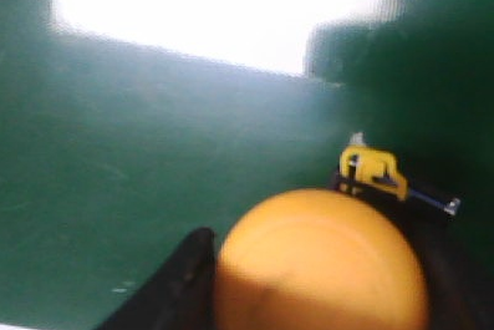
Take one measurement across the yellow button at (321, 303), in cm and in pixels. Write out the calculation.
Actual span: about 3.5 cm
Edges: (215, 303), (427, 303)
Span in the image = 427 - 215 = 212 px
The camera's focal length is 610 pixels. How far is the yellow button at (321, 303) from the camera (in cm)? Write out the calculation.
Distance from the camera = focal length * actual span / span in the image = 610 * 3.5 / 212 = 10.1 cm
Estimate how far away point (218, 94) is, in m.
0.186
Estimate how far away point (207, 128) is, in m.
0.187
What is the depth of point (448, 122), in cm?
18.0
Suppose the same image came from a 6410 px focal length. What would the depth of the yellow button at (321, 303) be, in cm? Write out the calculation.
Distance from the camera = focal length * actual span / span in the image = 6410 * 3.5 / 212 = 105.8 cm
